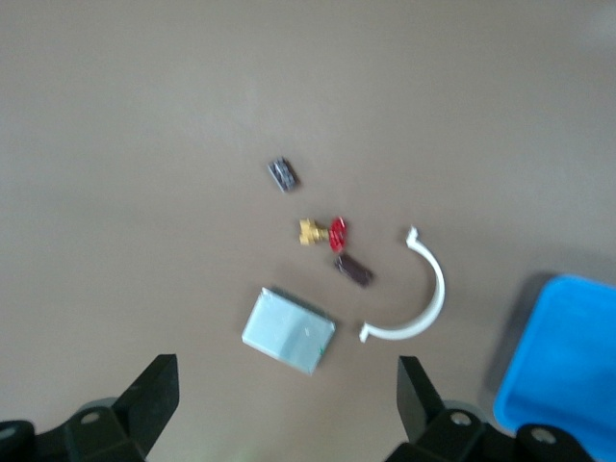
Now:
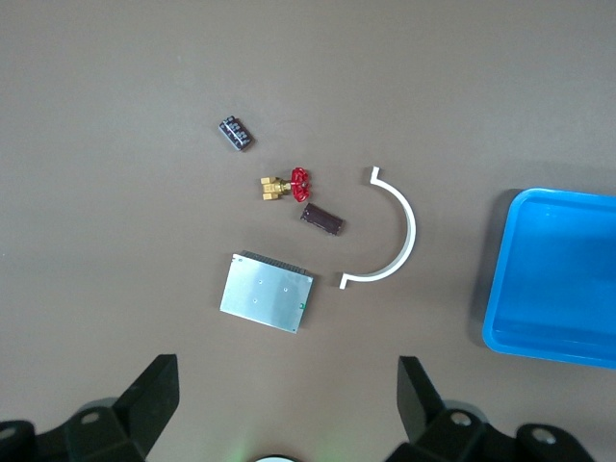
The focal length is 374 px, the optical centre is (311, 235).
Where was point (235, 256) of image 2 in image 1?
[263, 290]
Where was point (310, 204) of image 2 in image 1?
[344, 253]
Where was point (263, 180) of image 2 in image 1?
[302, 222]
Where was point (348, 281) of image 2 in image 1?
[369, 335]
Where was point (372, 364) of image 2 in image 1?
[378, 414]
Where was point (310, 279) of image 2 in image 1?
[332, 326]
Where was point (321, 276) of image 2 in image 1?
[343, 323]
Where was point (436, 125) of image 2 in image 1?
[481, 197]
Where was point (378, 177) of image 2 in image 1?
[416, 240]
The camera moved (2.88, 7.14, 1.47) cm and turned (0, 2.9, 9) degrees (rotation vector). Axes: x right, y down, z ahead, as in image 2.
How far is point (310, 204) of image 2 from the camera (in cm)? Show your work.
In image 1: (344, 253)
Lens distortion: small
Corrected for the turn = (344, 253) rotated by (0, -2.9, -9) degrees = (327, 249)
Disparity in y = 249 - 204 = 45 px
Pixels from centre = 249 - 235 = 14 px
Depth = (focal length * move down - pixels from centre * move ahead) / disparity = (374 * 7.14 - 14 * 1.47) / 45 = (2670.36 - 20.58) / 45 = 2649.78 / 45 = 58.9 cm
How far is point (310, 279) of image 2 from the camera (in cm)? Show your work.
In image 1: (332, 326)
Lens distortion: small
Corrected for the turn = (332, 326) rotated by (0, -2.9, -9) degrees = (327, 323)
Disparity in y = 323 - 279 = 44 px
Pixels from centre = 323 - 235 = 88 px
Depth = (focal length * move down - pixels from centre * move ahead) / disparity = (374 * 7.14 - 88 * 1.47) / 44 = (2670.36 - 129.36) / 44 = 2541 / 44 = 57.8 cm
